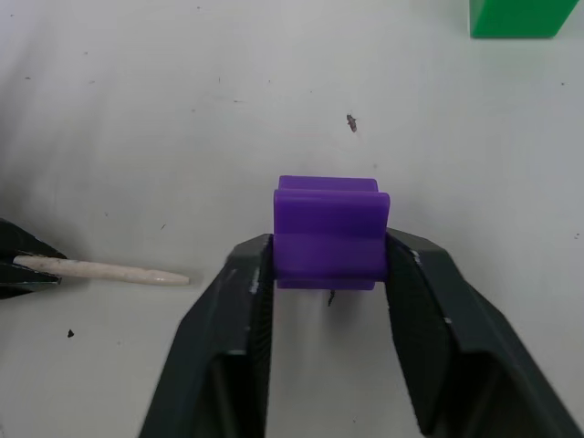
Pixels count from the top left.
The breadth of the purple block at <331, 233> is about 3 cm.
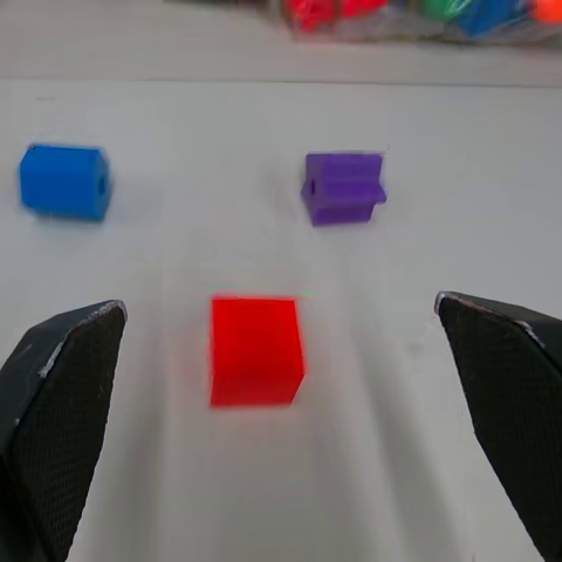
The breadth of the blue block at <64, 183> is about 4 cm.
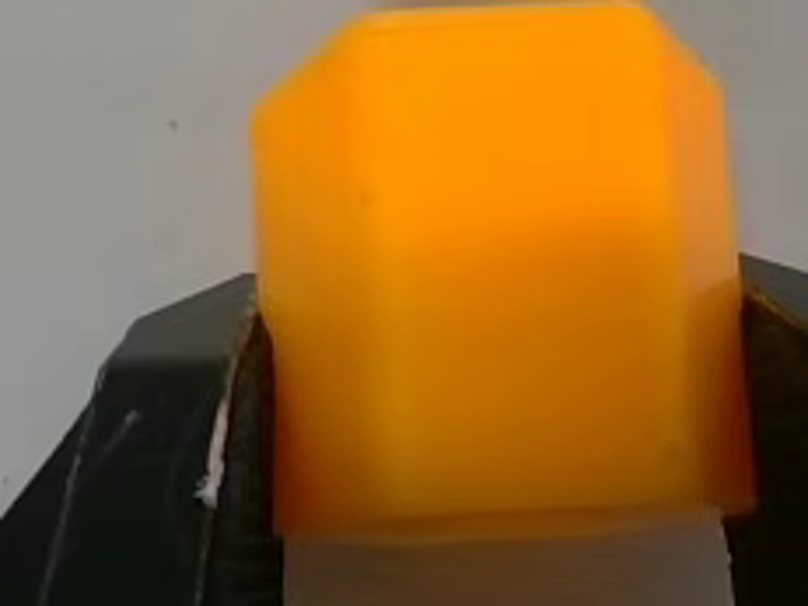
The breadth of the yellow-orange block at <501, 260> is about 3 cm.
